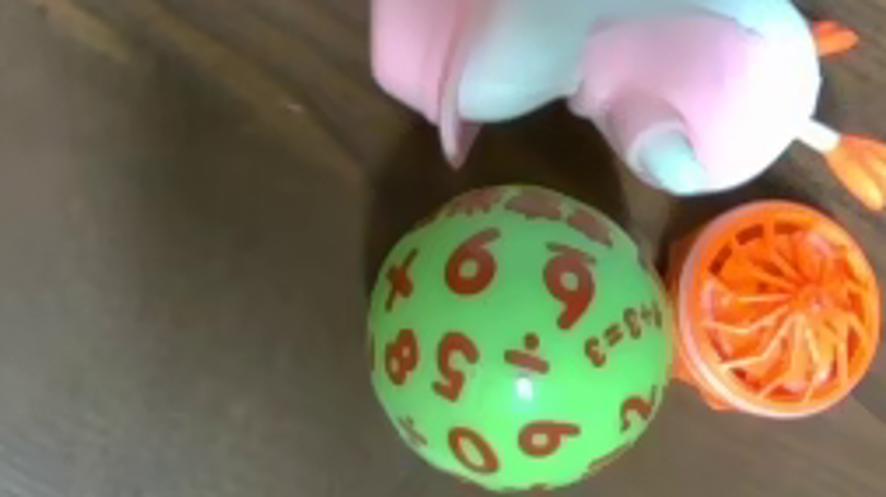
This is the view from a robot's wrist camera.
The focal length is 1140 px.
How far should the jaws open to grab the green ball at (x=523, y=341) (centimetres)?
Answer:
About 6.1 cm, judging by the image.
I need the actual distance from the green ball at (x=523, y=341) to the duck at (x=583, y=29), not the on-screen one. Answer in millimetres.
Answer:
Straight line: 77 mm.
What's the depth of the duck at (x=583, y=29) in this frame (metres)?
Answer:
0.253 m.
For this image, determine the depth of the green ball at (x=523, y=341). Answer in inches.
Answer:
8.7 in from the camera.
